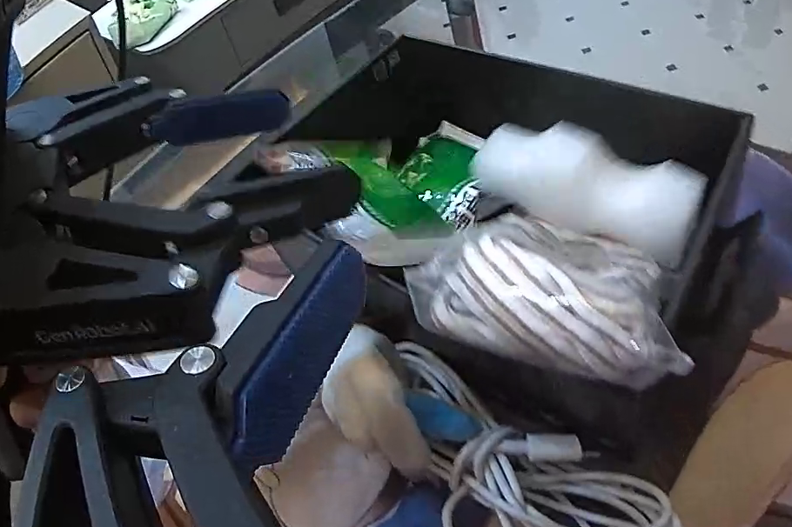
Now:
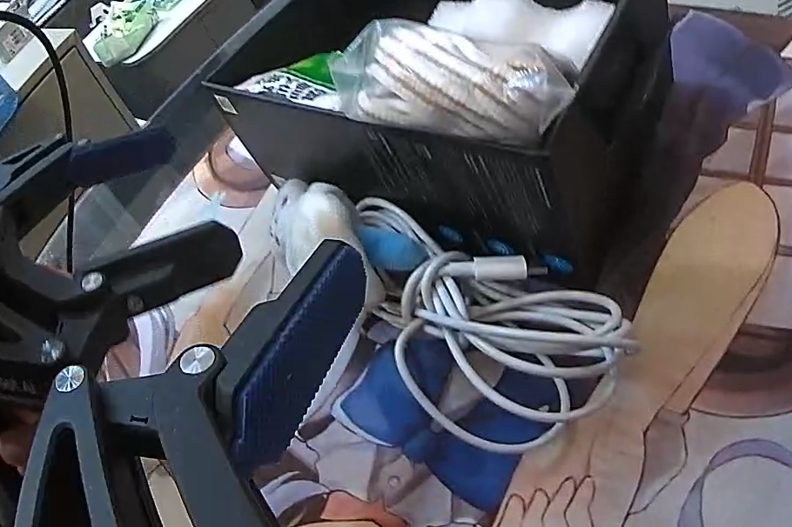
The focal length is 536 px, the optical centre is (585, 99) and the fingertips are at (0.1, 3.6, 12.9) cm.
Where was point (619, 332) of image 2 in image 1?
out of view
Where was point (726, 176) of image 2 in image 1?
[772, 353]
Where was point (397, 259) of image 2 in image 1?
[452, 432]
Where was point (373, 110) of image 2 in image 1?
[452, 326]
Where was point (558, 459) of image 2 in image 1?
out of view
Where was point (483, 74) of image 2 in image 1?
[587, 329]
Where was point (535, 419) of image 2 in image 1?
out of view
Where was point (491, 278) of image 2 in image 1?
[545, 459]
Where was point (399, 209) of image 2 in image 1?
[444, 363]
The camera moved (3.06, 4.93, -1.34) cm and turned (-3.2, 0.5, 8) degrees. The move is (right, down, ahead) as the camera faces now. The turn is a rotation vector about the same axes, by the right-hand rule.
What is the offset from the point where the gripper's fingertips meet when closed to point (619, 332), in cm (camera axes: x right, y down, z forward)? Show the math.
Same point in image 1: out of view, so can't triangulate
Estimated depth ~ 13.7 cm
Right of the camera ~ 0.9 cm
Down from the camera ~ 6.4 cm
From the fingertips = (right, down, depth) - fingertips = (0.9, 6.4, 13.7) - (0.1, 3.6, 12.9) = (0.8, 2.8, 0.8) cm
Between the fingers? no
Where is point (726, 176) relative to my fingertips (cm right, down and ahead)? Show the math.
Same point in image 1: (772, 353)
Lens distortion: too large to triangulate
Estimated depth ~ 20.8 cm
Right of the camera ~ 5.6 cm
Down from the camera ~ 3.1 cm
From the fingertips = (right, down, depth) - fingertips = (5.6, 3.1, 20.8) - (0.1, 3.6, 12.9) = (5.5, -0.5, 7.9) cm
Between the fingers? no
